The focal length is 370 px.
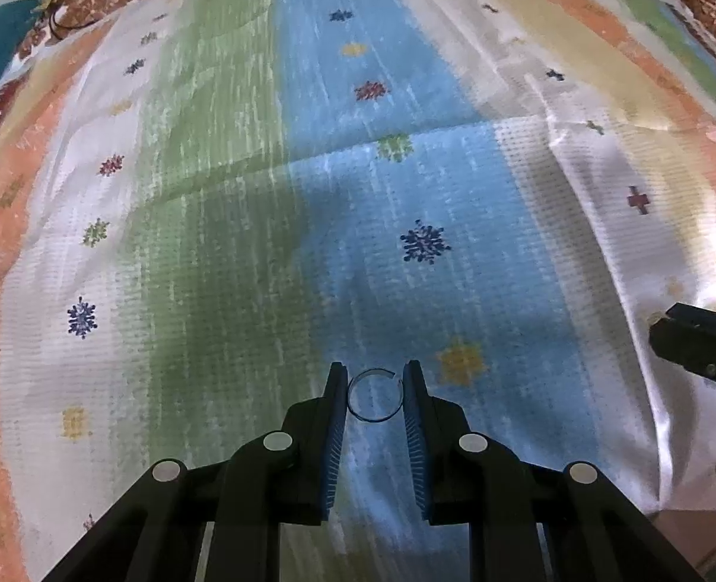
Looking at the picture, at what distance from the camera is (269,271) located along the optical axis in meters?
0.166

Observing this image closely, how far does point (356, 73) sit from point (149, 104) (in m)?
0.157

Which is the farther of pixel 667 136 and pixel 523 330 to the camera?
pixel 667 136

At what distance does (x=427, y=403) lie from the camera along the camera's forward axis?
0.307 ft

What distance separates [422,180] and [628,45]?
352 millimetres

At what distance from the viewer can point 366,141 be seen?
7.44 inches

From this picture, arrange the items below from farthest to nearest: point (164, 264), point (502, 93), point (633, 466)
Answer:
point (502, 93) → point (164, 264) → point (633, 466)

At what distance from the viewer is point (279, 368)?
0.149 metres

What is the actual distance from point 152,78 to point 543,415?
0.351m

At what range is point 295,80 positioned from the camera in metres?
0.213

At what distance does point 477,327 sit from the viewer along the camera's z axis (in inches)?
5.97

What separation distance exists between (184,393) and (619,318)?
206 mm

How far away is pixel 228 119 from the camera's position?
20.4 cm

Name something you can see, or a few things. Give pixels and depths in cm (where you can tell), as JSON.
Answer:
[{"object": "striped cloth", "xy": [226, 226], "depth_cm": 17.6}, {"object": "thin silver ring", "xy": [375, 396]}]

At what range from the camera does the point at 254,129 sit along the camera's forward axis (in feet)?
0.652

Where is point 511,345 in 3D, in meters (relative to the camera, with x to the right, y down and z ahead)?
(0.066, 0.024, 0.147)

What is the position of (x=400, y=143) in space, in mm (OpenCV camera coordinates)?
(22, -81, 187)
